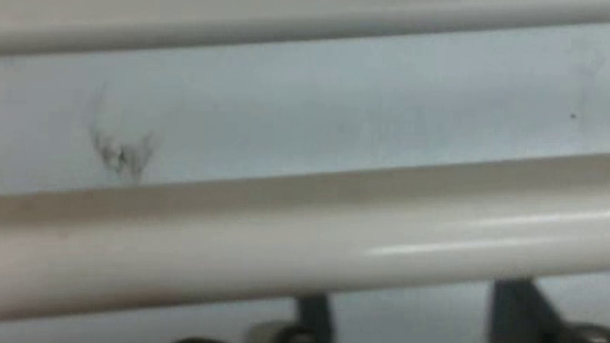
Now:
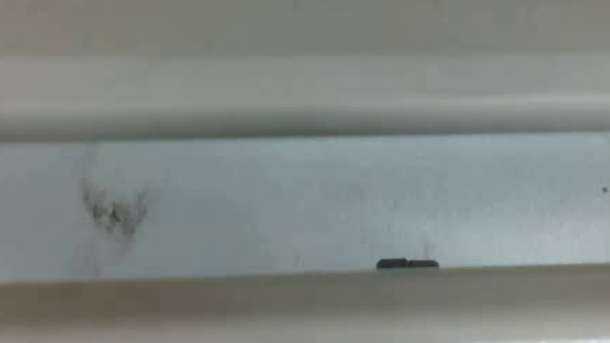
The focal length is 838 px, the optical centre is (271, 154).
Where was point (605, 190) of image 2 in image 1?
[573, 117]
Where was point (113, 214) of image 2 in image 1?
[121, 156]
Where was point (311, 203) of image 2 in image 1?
[304, 141]
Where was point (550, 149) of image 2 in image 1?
[523, 82]
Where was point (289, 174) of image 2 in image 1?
[282, 115]
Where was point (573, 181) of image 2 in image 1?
[544, 110]
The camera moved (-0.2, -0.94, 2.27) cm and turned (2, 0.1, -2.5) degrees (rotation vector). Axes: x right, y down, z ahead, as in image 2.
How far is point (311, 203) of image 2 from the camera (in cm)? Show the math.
Match in image 1: (304, 141)
Lens distortion: small
With the camera's turn undone = (304, 141) rotated by (-2, -0.1, 2.5) degrees = (302, 172)
Disparity in y = 172 − 203 = -31 px
Pixels from centre = 172 − 154 = 18 px
Depth = (focal length × move down − pixels from centre × move ahead) / disparity = (838 × (-0.94) − 18 × 2.27) / (-31) = (-787.72 − 40.86) / (-31) = -828.58 / (-31) = 26.7 cm
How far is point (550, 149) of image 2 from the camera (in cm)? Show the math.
Match in image 1: (523, 82)
Lens distortion: small
With the camera's turn undone = (523, 82) rotated by (-2, -0.1, 2.5) degrees = (523, 122)
Disparity in x = 523 − 550 = -27 px
Pixels from centre = 523 − 271 = 252 px
Depth = (focal length × move right − pixels from centre × move ahead) / disparity = (838 × (-0.2) − 252 × 2.27) / (-27) = (-167.6 − 572.04) / (-27) = -739.64 / (-27) = 27.4 cm
